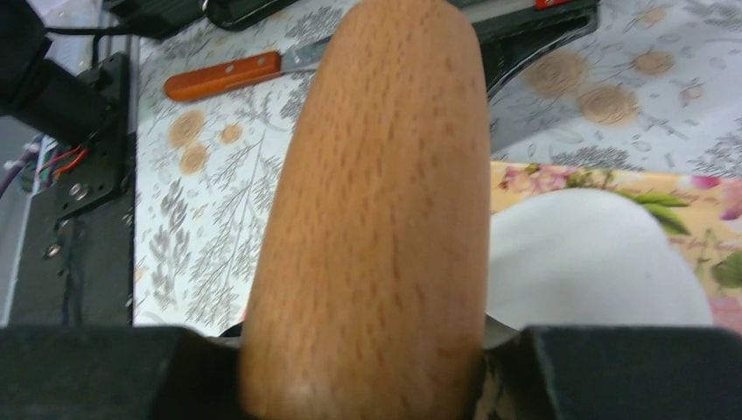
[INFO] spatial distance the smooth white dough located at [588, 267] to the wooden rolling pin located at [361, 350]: 17 cm
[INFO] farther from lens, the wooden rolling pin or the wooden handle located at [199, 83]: The wooden handle
